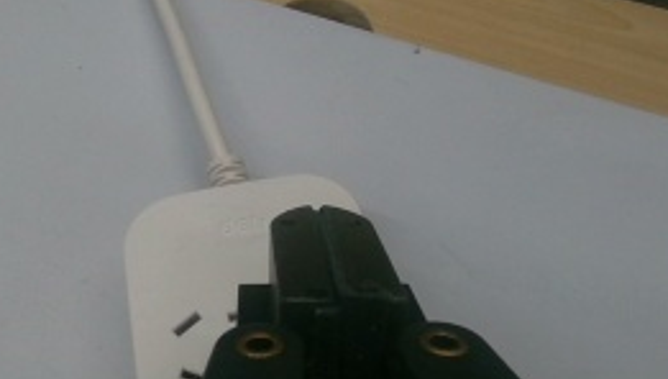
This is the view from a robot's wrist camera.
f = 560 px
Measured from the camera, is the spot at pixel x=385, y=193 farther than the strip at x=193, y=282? Yes
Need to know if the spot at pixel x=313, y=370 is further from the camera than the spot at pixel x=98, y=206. No
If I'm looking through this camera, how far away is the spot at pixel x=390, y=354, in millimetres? 74 millimeters
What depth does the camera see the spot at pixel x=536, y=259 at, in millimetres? 199 millimeters
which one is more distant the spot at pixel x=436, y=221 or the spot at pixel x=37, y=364 The spot at pixel x=436, y=221
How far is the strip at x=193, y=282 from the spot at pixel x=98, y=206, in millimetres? 65 millimeters
